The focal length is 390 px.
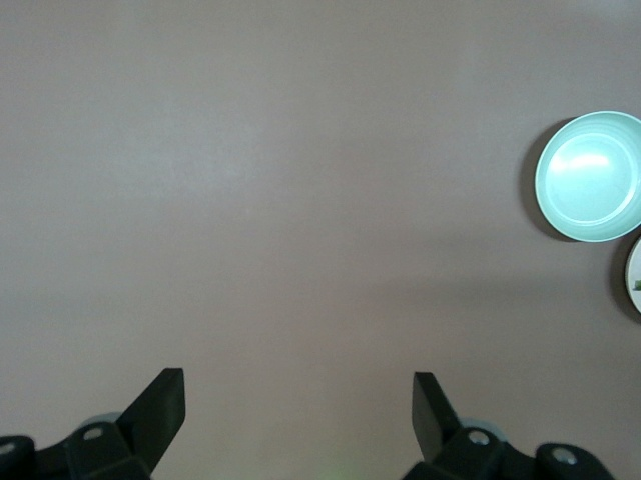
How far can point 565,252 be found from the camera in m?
0.63

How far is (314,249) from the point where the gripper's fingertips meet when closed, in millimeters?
470

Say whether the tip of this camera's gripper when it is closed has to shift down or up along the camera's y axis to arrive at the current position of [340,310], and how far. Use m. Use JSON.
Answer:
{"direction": "down", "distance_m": 0.047}

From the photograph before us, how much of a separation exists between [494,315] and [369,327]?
8.25 inches

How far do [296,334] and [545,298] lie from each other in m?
0.42

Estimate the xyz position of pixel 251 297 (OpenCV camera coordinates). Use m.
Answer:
(-0.119, 0.088, 0.642)

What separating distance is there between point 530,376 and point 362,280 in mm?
335

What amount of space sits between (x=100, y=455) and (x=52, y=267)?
663 millimetres

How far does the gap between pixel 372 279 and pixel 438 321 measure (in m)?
0.13

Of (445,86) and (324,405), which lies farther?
(324,405)

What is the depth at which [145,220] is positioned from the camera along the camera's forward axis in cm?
62.6

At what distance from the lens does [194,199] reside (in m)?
0.62

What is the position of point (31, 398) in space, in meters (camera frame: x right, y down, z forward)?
(-0.506, 0.268, 0.667)

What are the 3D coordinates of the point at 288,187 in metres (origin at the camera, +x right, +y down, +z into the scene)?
(-0.055, -0.090, 0.618)

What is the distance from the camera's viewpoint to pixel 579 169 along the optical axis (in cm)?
60.3

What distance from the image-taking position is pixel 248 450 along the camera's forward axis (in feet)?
2.23

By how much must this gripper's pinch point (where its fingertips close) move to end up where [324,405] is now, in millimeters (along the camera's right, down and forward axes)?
(11, 216, 502)

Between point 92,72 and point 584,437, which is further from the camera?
point 584,437

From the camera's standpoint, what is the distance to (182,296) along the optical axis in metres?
0.64

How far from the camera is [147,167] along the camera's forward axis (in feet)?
2.02

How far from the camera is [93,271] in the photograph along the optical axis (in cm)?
63.7

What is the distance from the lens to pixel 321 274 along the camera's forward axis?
63.6cm

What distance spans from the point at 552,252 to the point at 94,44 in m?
0.80

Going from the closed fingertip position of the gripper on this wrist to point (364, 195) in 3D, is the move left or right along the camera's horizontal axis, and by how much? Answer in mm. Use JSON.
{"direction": "right", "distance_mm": 75}

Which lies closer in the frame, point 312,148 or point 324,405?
point 312,148
